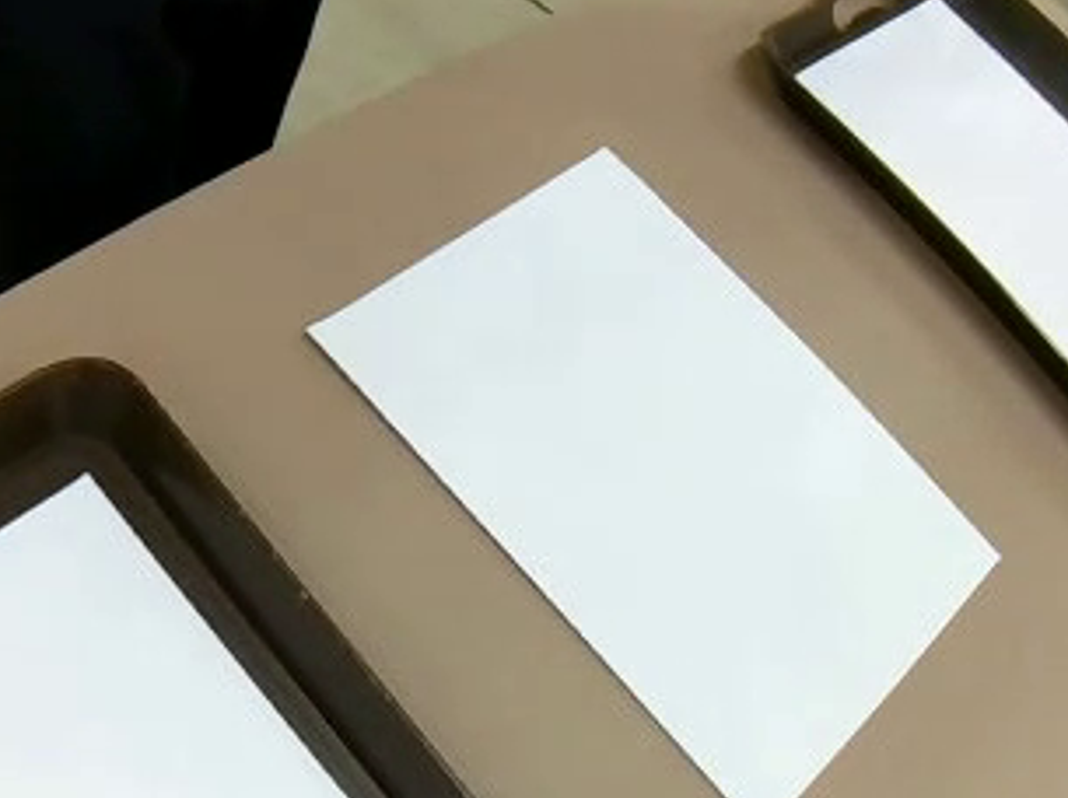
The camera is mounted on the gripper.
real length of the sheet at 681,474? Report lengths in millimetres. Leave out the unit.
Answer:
292
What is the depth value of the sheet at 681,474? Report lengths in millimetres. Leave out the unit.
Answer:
566
